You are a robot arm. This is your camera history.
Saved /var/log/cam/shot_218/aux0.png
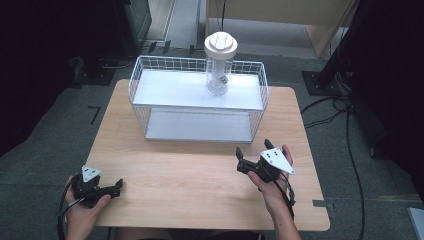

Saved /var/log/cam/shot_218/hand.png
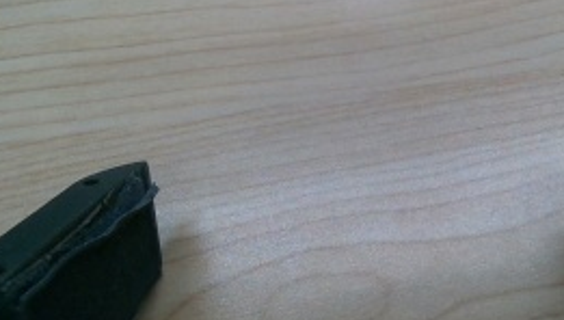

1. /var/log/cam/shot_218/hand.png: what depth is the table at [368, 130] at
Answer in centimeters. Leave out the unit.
10.8
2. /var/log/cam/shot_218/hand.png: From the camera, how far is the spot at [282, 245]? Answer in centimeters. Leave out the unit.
10.0
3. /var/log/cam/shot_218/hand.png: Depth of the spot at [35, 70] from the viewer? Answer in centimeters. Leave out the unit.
12.8
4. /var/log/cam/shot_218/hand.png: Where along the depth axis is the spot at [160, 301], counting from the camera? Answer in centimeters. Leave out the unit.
9.8
